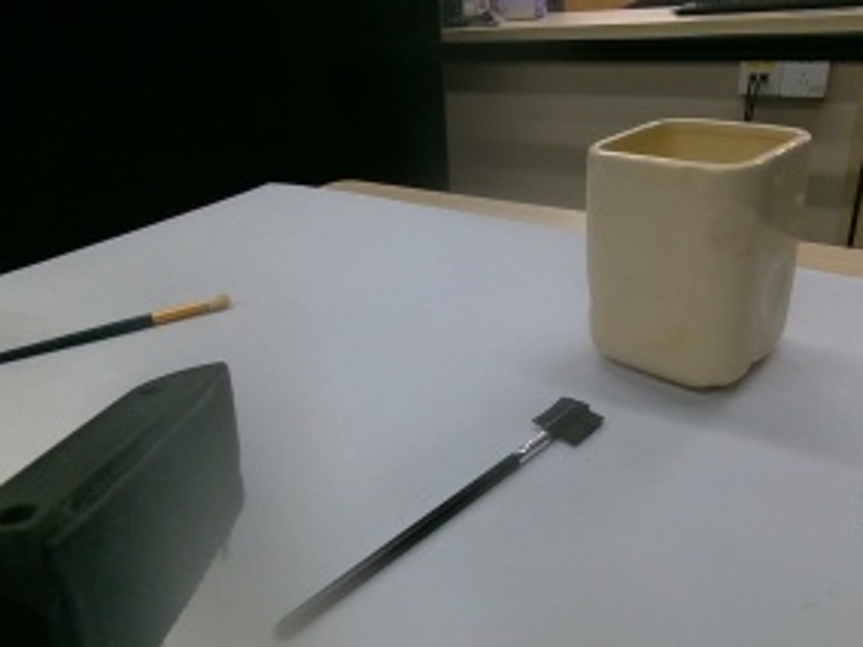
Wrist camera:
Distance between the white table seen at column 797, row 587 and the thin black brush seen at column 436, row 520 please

Roughly 12.8 centimeters.

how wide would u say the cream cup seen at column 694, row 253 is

Roughly 9.6 centimeters.

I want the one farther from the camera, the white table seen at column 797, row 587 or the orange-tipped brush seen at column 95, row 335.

The orange-tipped brush.

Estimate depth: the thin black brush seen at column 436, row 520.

Roughly 25.4 centimeters.

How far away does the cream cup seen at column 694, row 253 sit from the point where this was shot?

Roughly 28.0 centimeters.

